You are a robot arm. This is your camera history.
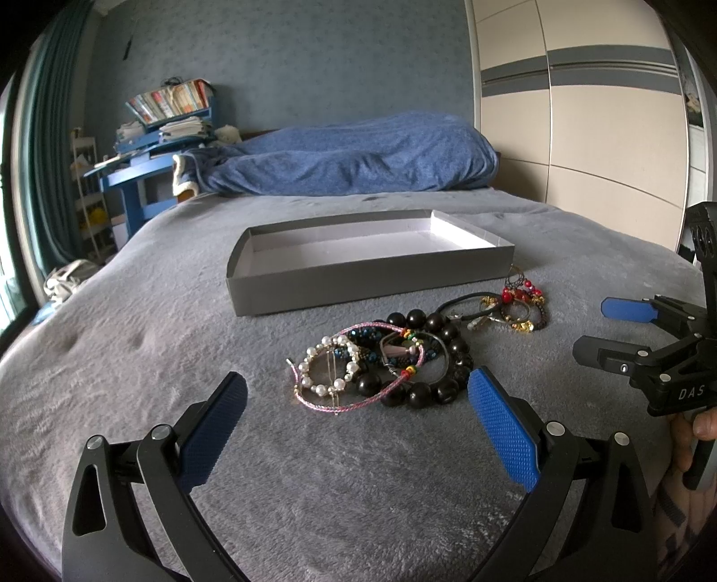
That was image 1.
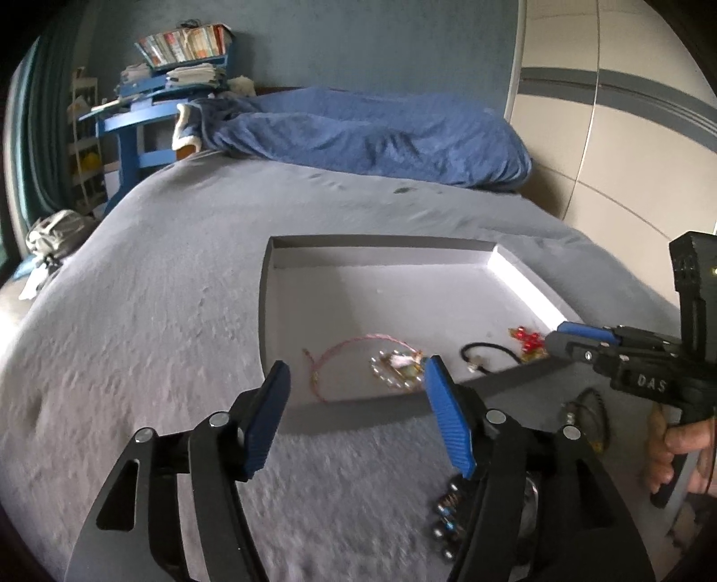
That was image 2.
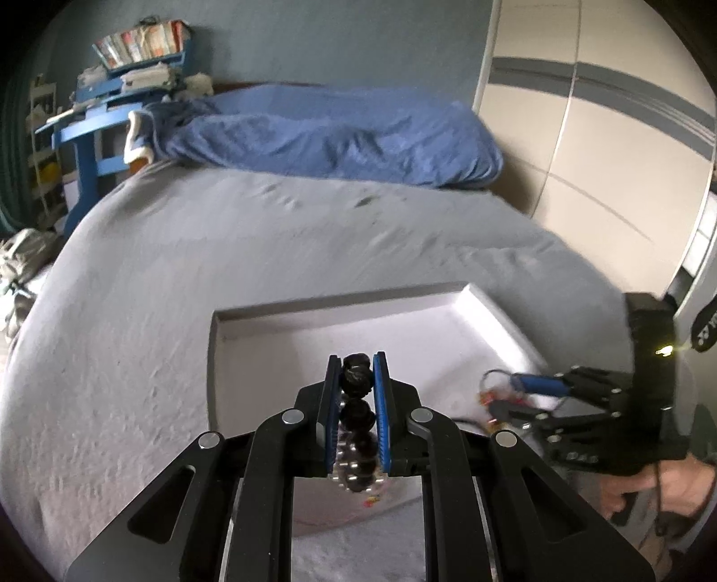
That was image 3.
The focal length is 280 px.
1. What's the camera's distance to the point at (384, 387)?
roughly 3.7in
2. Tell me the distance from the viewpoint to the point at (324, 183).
roughly 27.9in
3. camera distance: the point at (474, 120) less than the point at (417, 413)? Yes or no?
no
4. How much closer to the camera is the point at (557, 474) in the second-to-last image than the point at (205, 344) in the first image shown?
5.6in
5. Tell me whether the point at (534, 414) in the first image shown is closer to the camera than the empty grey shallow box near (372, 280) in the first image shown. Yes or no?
yes
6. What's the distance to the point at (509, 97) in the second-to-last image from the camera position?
roughly 56.6in
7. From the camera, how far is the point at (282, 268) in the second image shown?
roughly 11.1in
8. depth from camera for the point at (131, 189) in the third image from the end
roughly 52.2in
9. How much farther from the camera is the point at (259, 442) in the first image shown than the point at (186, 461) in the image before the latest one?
2.3in
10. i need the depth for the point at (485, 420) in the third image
roughly 8.4in
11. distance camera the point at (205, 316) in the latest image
roughly 10.4in
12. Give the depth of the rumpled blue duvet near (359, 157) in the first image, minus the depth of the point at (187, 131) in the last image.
14.9in
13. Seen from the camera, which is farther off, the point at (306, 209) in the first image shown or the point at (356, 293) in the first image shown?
the point at (306, 209) in the first image shown
